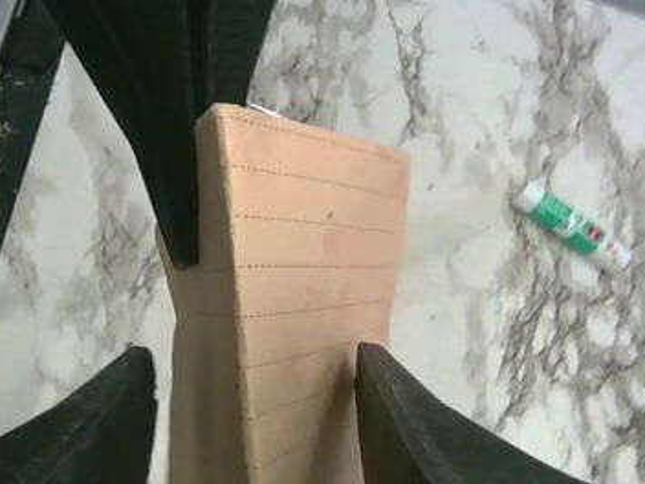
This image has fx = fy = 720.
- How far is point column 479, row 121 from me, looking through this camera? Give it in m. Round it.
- 0.50 metres
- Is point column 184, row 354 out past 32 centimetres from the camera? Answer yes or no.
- no
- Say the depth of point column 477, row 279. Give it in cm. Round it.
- 45 centimetres
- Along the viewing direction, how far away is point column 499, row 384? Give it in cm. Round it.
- 42 centimetres
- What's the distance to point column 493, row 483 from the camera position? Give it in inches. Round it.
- 3 inches
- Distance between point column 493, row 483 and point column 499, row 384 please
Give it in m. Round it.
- 0.36 metres
